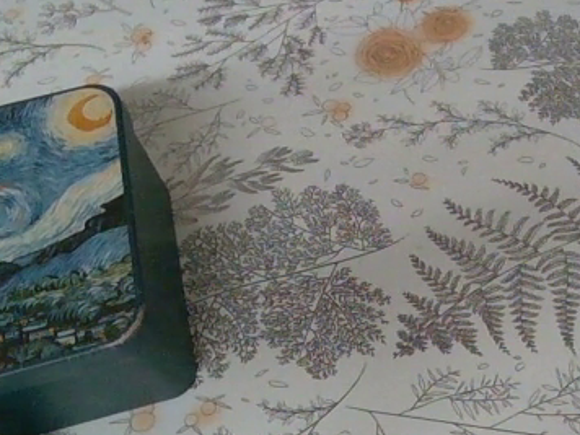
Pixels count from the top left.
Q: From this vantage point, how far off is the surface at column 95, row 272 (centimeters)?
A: ~25.1 centimeters
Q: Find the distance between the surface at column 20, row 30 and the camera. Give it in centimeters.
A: ~44.7 centimeters
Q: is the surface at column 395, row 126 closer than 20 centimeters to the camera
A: No
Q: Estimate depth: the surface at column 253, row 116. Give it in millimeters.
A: ~380 millimeters
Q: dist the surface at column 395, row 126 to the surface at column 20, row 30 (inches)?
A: ~10.1 inches
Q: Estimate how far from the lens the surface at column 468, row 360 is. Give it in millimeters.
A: ~283 millimeters
